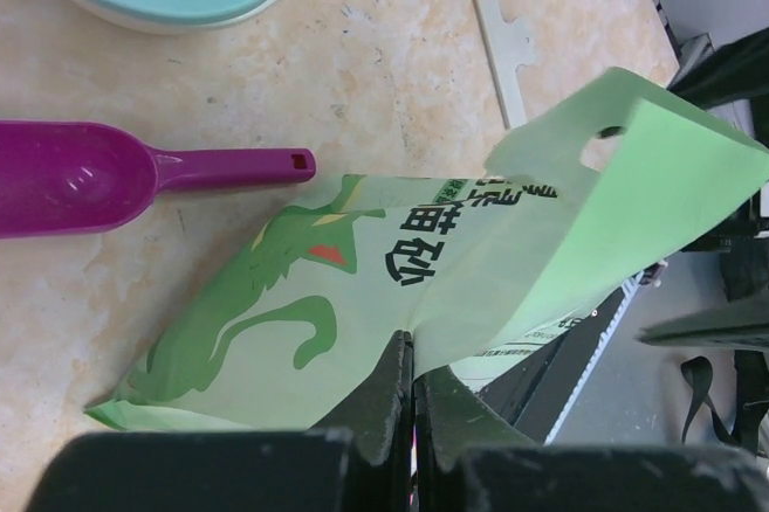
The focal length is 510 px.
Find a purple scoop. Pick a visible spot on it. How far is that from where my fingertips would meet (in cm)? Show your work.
Where the fingertips would meet: pixel (415, 346), depth ≈ 14.9 cm
Purple scoop: pixel (52, 178), depth ≈ 27.4 cm
Forward = object depth - fingertip depth = 27.4 - 14.9 = 12.5 cm
Right of the fingertips ≈ -19.9 cm
Down from the fingertips ≈ -7.5 cm
Straight-line distance = √(forward² + right² + down²) = √(12.5² + (-19.9)² + (-7.5)²) = 24.7 cm
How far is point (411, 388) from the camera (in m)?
0.105
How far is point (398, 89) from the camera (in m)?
0.423
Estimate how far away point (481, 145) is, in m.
0.478
